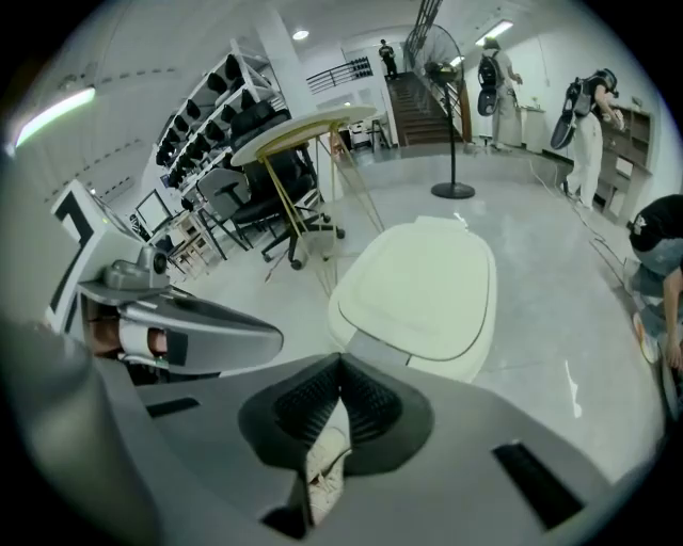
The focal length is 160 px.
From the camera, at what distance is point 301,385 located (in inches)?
2.90

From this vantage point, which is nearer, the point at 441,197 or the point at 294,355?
the point at 294,355

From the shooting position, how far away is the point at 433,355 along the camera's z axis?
0.450ft

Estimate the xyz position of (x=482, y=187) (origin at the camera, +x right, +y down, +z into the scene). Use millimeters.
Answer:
(1370, -867, 1186)

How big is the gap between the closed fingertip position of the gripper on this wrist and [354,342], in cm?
7.0

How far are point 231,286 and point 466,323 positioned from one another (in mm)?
1453

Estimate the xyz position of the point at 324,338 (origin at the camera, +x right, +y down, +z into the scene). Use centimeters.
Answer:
(-7.9, 26.2, 63.3)

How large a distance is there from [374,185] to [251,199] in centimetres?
135.3

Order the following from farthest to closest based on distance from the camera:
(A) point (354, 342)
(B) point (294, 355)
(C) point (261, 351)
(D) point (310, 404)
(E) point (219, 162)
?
1. (E) point (219, 162)
2. (B) point (294, 355)
3. (A) point (354, 342)
4. (C) point (261, 351)
5. (D) point (310, 404)

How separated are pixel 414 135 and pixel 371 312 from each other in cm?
393.9

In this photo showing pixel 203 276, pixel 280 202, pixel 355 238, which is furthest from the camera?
pixel 203 276

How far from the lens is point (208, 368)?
7.2cm

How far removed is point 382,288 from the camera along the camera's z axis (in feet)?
0.69

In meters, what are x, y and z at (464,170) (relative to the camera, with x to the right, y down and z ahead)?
(1.298, -1.129, 1.319)

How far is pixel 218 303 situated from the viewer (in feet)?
3.45

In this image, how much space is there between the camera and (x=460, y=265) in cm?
20.2

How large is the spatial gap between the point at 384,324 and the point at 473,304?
0.358ft

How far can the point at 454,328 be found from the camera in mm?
149

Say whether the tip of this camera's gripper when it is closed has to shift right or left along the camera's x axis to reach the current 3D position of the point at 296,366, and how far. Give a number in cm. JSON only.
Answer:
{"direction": "left", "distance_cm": 2.2}

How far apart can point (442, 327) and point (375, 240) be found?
0.19 meters

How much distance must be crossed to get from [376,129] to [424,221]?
343.8cm

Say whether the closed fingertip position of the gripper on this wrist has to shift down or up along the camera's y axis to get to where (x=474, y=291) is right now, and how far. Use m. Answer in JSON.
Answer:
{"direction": "up", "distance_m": 0.032}

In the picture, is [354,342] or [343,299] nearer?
[354,342]

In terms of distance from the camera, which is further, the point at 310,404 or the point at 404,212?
the point at 404,212

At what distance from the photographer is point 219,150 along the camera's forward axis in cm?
127.8

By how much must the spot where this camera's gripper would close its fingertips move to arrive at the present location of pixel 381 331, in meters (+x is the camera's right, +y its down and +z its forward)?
(0.048, 0.010, 0.064)

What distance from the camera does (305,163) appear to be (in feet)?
3.22
